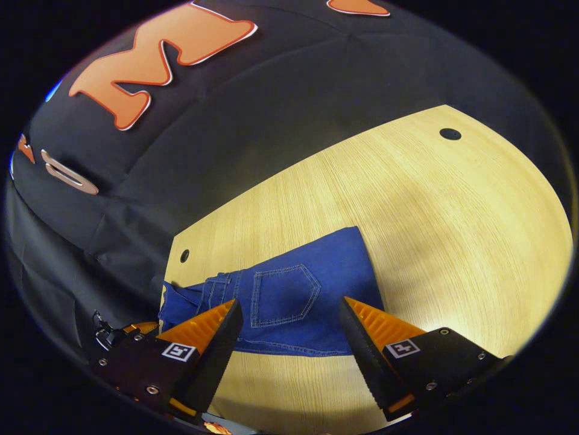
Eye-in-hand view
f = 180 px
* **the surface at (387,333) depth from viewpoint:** 7 centimetres.
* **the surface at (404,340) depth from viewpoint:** 6 centimetres.
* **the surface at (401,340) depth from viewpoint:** 6 centimetres.
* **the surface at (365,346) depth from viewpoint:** 7 centimetres.
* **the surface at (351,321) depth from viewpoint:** 10 centimetres.
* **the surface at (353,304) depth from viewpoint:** 12 centimetres.
